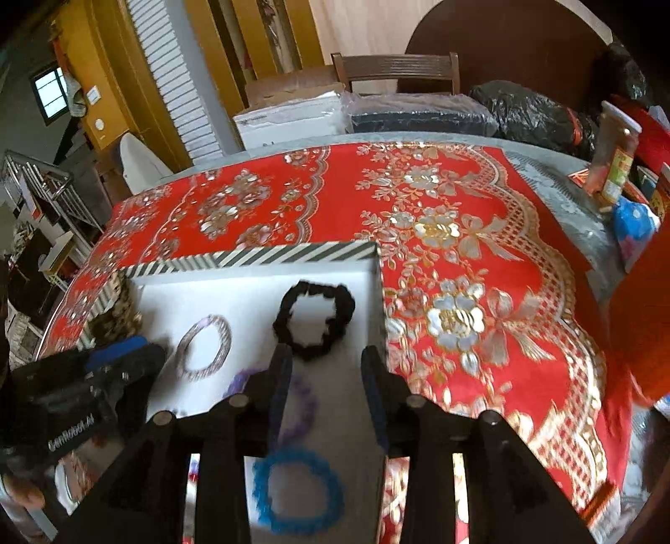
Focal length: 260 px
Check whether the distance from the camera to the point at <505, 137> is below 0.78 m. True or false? True
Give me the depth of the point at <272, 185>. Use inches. 13.9 in
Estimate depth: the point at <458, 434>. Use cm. 6.6 cm
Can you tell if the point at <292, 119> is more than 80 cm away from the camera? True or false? False
